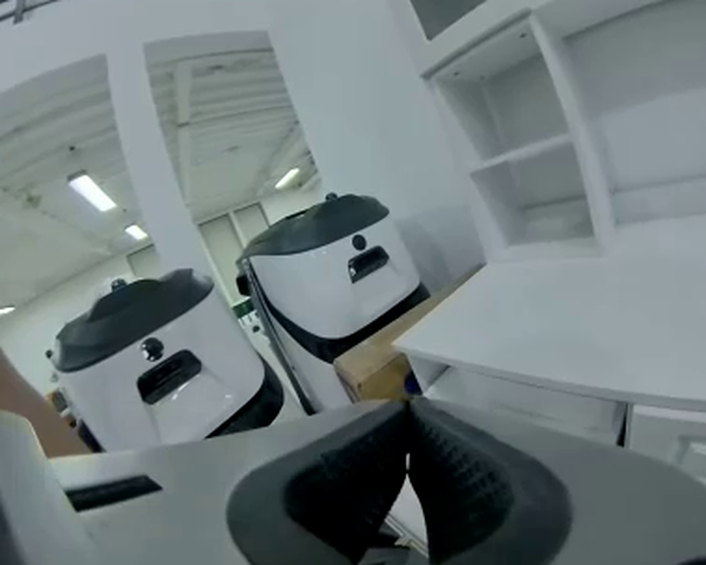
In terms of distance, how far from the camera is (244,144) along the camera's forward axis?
3566 millimetres

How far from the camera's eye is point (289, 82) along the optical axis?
1.558 meters

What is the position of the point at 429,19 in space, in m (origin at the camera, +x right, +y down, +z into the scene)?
(0.146, -0.594, 0.467)

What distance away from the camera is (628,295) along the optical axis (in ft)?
1.000

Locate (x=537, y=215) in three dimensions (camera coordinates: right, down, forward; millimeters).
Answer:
(547, -198, 710)

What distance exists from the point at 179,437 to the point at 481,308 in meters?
0.782

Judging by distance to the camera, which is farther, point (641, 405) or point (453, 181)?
point (453, 181)

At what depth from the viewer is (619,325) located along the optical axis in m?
0.274

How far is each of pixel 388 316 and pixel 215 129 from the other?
9.863ft

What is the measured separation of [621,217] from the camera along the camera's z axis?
1.679ft

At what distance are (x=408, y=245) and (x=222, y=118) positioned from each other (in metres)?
2.549

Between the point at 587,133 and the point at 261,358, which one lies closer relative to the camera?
the point at 587,133

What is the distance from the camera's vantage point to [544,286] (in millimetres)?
456

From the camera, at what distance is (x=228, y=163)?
12.624 ft

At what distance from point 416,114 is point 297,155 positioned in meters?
3.835

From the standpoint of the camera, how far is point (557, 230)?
634 mm

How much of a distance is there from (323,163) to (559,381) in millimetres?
1644

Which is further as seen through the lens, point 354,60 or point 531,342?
point 354,60

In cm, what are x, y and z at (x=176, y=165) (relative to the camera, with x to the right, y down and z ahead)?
(-219.9, -136.4, 309.5)

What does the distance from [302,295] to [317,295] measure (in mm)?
50

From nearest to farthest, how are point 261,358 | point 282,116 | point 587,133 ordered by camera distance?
point 587,133, point 261,358, point 282,116

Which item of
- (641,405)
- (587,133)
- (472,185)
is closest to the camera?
(641,405)

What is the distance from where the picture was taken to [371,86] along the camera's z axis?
1.048 m
